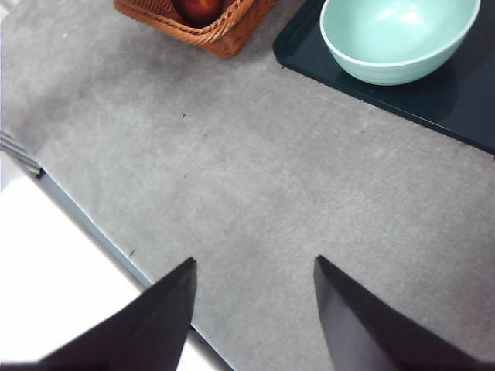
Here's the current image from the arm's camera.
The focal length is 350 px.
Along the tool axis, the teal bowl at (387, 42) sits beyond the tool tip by 264mm.
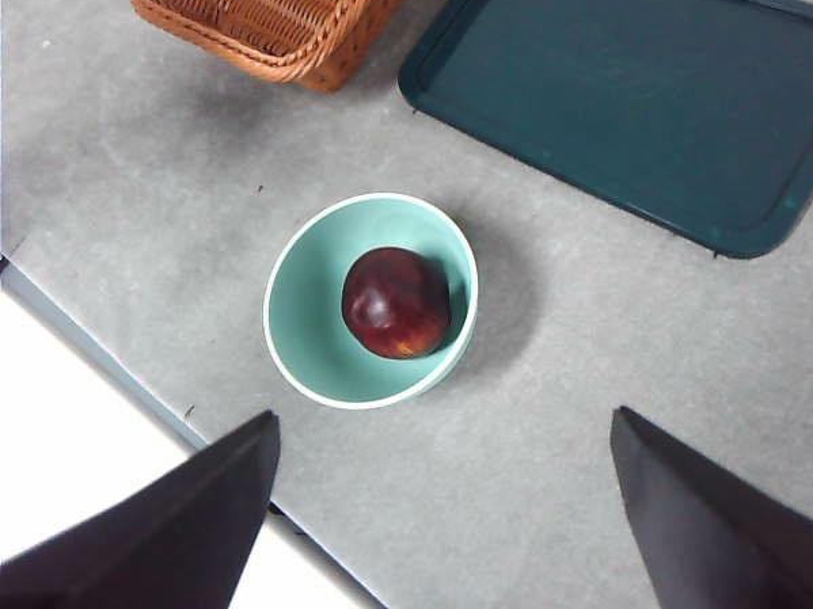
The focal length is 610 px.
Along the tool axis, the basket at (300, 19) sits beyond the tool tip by 401mm.
